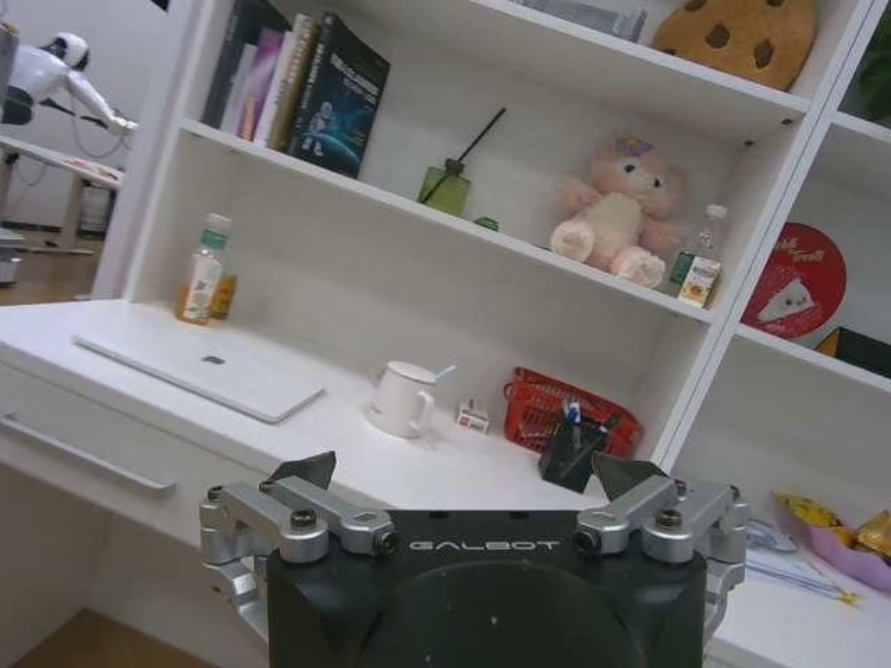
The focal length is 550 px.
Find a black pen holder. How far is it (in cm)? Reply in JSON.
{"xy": [571, 450], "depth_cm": 84.2}
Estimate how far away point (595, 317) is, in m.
1.094
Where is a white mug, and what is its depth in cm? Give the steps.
Location: (403, 398)
Opposite edges: (390, 434), (419, 367)
Apparent size = sqrt((419 - 390)^2 + (434 - 367)^2) = 73 px
Real size ≈ 10.7 cm
Depth = focal length * real size / apparent size = 550 * 10.7 / 73 = 80.6 cm
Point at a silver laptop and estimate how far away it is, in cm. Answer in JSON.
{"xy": [203, 372], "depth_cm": 74.4}
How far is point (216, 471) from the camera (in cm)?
62.3
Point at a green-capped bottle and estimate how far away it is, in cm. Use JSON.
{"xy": [206, 272], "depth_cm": 95.3}
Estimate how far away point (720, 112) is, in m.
0.893
